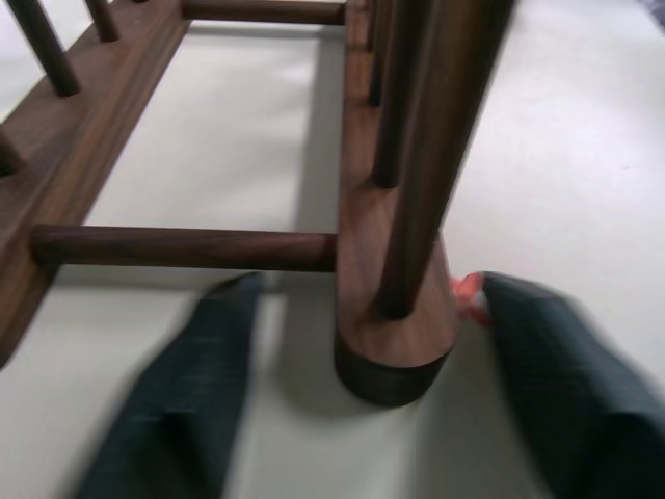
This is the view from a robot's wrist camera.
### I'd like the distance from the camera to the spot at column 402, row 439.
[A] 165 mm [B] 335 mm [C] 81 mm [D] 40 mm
C

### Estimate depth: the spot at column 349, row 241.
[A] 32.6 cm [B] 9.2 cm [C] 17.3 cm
B

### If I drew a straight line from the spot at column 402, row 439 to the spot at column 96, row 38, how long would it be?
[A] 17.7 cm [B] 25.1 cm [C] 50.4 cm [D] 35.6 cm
A

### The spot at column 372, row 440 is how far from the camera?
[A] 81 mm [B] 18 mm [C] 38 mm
A

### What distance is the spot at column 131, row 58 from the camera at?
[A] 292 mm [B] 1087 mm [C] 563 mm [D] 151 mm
D

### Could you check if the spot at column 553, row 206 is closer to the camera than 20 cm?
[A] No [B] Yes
B

